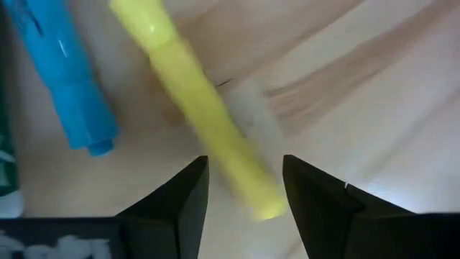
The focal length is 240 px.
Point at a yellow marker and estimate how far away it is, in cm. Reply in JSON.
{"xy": [205, 116], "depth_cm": 10.5}
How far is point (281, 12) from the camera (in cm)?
12.1
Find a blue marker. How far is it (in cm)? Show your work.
Location: (68, 80)
Edges: (43, 81), (88, 61)
Size in pixels = sqrt((88 - 43)^2 + (81 - 61)^2) = 49 px
Real size ≈ 1.6 cm
Distance = focal length * real size / size in pixels = 240 * 1.6 / 49 = 7.8 cm
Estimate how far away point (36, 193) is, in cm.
9.2
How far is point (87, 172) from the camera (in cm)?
9.8
